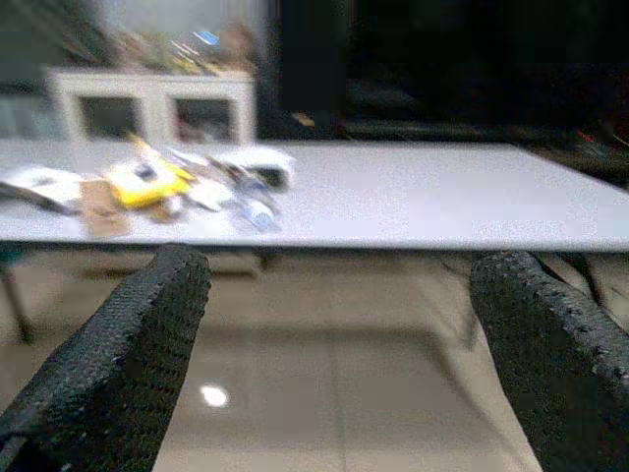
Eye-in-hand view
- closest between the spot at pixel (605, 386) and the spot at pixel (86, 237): The spot at pixel (605, 386).
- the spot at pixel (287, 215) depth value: 63.7cm.
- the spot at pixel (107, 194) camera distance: 64.1cm.
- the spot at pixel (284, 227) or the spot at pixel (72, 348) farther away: The spot at pixel (284, 227).
